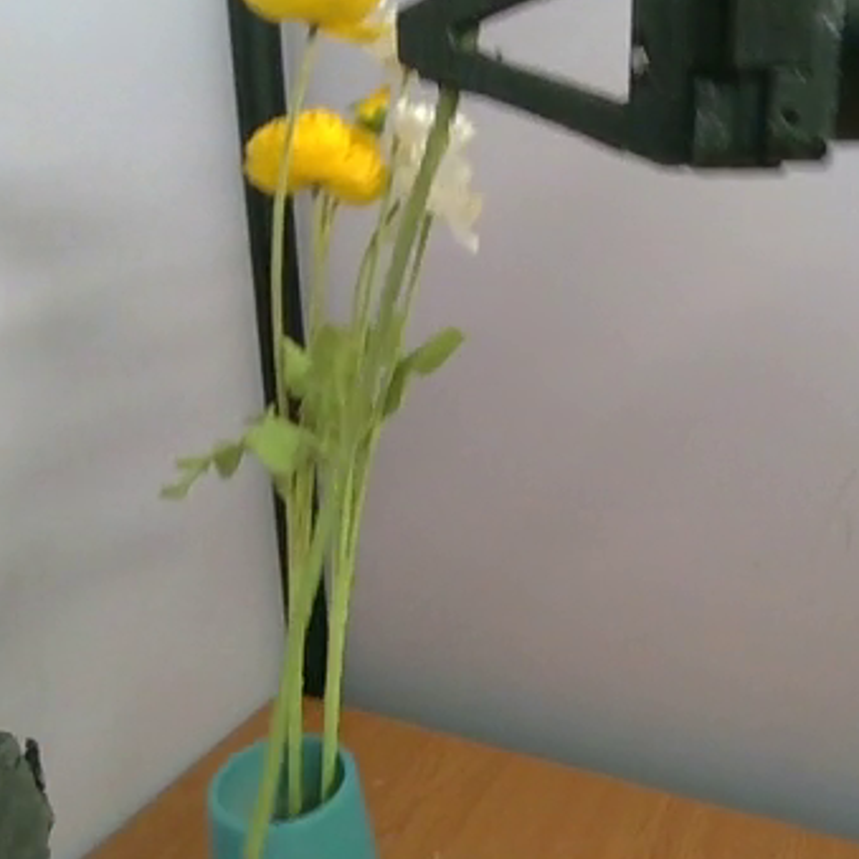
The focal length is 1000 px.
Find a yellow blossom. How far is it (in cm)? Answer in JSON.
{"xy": [335, 160], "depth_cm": 48.4}
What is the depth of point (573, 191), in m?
0.729
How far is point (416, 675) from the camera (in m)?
0.930
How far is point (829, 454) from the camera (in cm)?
70.0
